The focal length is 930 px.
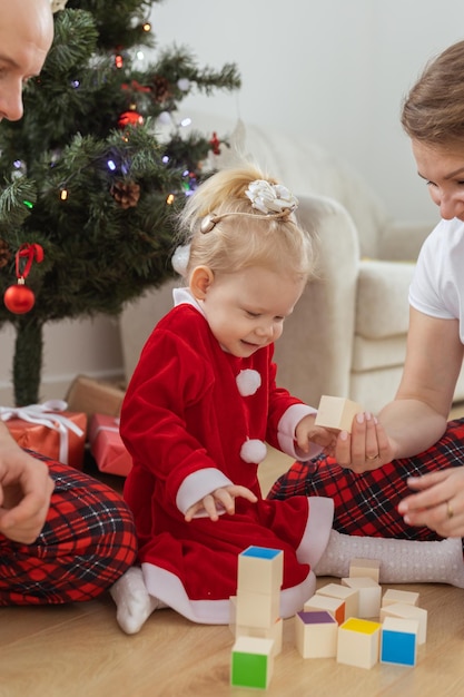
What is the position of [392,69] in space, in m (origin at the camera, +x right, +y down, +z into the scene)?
(0.76, -1.32, 4.41)

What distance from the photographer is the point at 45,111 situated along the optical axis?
195 centimetres

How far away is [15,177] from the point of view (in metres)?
1.78

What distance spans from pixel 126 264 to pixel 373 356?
946mm

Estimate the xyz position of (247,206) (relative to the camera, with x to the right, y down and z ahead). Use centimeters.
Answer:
(2, -22, 146)

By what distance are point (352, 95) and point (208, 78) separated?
7.79 ft

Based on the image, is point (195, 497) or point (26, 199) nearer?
point (195, 497)

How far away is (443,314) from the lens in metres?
1.61

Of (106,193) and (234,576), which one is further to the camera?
(106,193)

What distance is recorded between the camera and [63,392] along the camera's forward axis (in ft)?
9.88

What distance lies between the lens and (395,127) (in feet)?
14.4

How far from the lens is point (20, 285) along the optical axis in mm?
1726

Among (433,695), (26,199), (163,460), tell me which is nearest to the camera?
(433,695)

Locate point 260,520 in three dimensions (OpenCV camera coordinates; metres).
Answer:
(0.05, 0.28, 1.51)

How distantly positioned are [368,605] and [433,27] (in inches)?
139

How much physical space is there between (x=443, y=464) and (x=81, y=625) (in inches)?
25.9

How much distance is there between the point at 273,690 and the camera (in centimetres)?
115

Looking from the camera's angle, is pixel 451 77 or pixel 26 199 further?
pixel 26 199

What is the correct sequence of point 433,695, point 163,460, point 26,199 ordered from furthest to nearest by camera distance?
1. point 26,199
2. point 163,460
3. point 433,695

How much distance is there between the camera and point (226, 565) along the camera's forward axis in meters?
1.39

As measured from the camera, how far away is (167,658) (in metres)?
1.24

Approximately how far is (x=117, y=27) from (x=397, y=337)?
1245 millimetres

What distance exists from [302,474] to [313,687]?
0.54m
